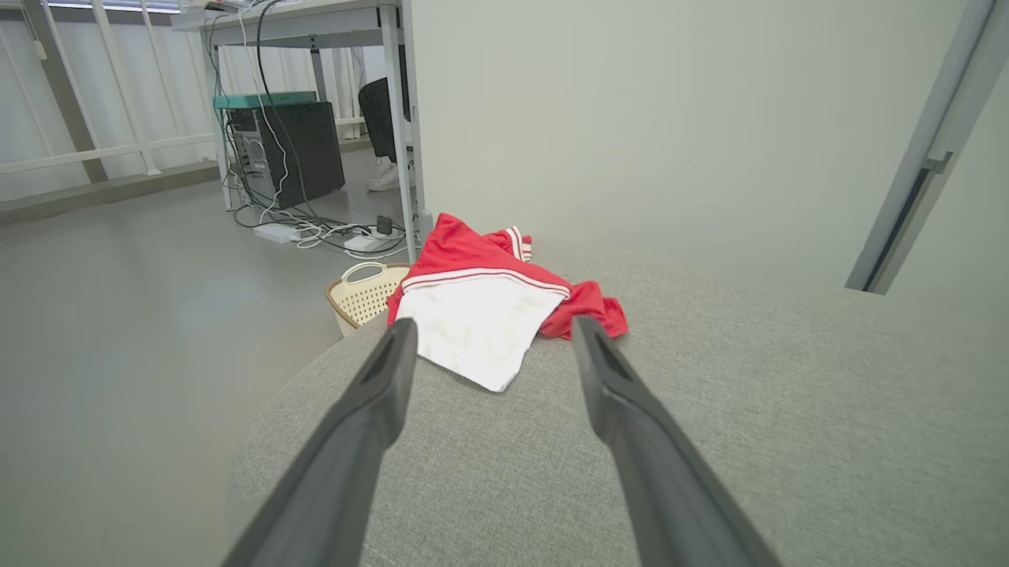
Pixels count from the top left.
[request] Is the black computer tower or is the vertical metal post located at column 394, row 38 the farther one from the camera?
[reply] the black computer tower
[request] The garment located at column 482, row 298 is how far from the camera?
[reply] 33.2 cm
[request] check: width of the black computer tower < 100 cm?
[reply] yes
